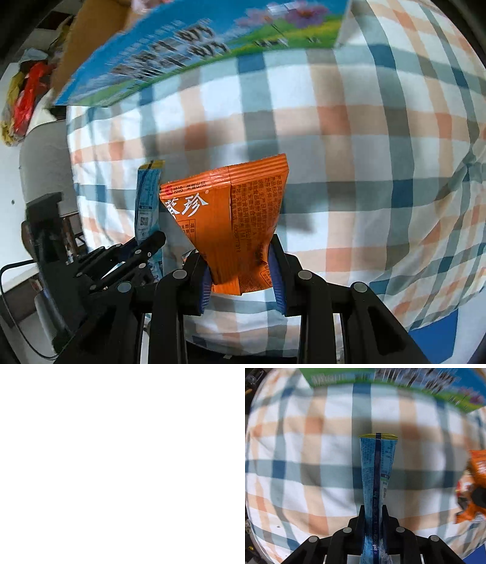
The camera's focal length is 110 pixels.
what is distance of point column 311, row 526 to the camera
A. 0.137 m
B. 0.064 m
-> A.
What's the z-distance of the blue snack packet at column 378, row 478 from the camera?
A. 0.170 m
B. 0.057 m
C. 0.098 m
D. 0.293 m
-> C.
If I'm looking through this camera, how far away is point column 311, row 409?
A. 0.144 m
B. 0.101 m
-> A.
